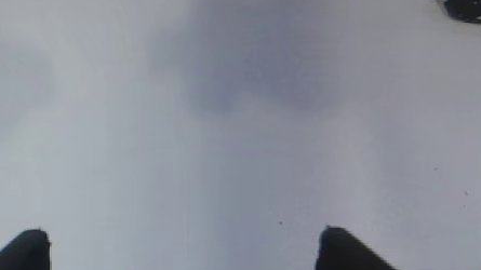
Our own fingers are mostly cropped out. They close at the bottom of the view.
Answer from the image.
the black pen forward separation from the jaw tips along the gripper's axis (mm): 186
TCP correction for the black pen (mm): 156 to the right; 31 up
